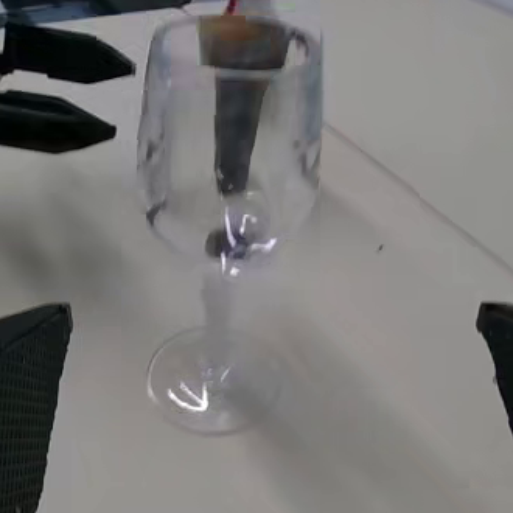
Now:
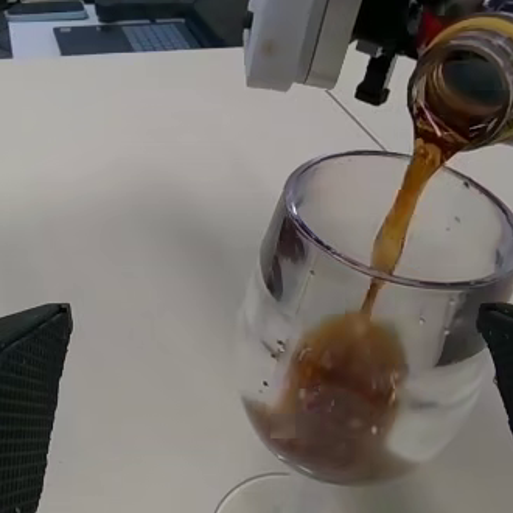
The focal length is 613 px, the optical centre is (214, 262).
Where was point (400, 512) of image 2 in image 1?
[303, 344]
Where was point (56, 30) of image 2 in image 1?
out of view
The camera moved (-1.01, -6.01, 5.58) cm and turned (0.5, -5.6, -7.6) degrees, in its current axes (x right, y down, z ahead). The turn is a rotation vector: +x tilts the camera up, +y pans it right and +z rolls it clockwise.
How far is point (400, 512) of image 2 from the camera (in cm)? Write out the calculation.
In image 1: (303, 344)
Lens distortion: small
With the camera's turn undone = (303, 344) rotated by (-0.5, 5.6, 7.6) degrees = (353, 366)
Shift in y = 366 − 512 = -146 px
Pixels from centre = 366 − 262 = 104 px
Depth = (focal length × move down − pixels from centre × move ahead) ÷ shift = (613 × (-6.01) − 104 × 5.58) ÷ (-146) = (-3684.13 − 580.32) ÷ (-146) = -4264.45 ÷ (-146) = 29.2 cm
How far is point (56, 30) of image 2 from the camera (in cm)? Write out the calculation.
In image 1: out of view, so can't triangulate
Depth by eye ≈ 95.9 cm
